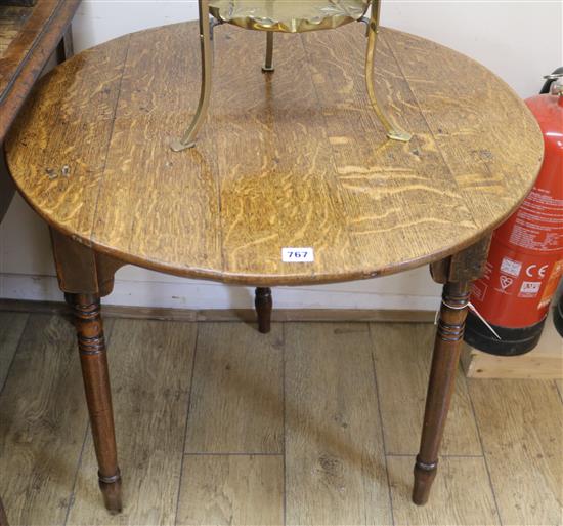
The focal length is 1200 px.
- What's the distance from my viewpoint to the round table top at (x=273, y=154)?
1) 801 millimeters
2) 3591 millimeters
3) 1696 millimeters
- 3
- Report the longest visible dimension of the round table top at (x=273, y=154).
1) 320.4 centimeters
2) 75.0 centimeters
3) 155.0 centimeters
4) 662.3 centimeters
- 2
